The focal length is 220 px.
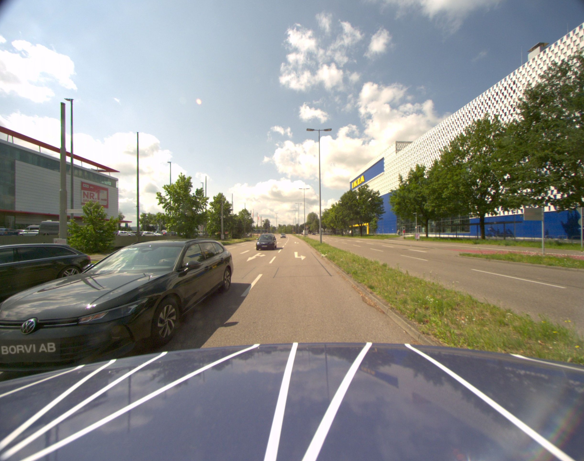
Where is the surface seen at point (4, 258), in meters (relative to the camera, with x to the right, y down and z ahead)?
(-8.56, 0.83, 6.65)

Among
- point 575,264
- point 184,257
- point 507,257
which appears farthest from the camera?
point 507,257

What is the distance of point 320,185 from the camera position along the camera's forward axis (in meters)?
22.8

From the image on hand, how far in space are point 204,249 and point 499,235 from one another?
52.6 m

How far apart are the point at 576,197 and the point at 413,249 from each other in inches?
548

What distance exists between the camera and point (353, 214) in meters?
60.1

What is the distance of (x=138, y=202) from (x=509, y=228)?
5533cm

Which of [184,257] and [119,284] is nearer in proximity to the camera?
[119,284]

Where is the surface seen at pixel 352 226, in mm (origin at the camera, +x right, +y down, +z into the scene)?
(20028, -1231, 72397)

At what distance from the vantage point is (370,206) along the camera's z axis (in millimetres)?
58842

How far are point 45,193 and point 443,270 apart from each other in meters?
99.7

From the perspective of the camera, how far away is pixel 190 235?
31.7 m

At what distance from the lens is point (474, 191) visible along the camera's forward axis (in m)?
28.2

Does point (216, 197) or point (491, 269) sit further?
point (216, 197)

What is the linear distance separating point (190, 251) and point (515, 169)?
29.5 metres

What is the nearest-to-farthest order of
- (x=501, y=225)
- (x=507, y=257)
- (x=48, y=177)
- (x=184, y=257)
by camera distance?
(x=184, y=257), (x=507, y=257), (x=501, y=225), (x=48, y=177)

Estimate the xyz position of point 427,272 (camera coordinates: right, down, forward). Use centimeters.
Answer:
(547, 169, 866)

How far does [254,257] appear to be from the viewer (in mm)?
15461

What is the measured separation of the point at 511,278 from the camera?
7586 millimetres

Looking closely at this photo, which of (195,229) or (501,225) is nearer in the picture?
(195,229)

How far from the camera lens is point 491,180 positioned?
83.1ft

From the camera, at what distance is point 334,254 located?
12230 mm

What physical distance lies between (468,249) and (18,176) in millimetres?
99965
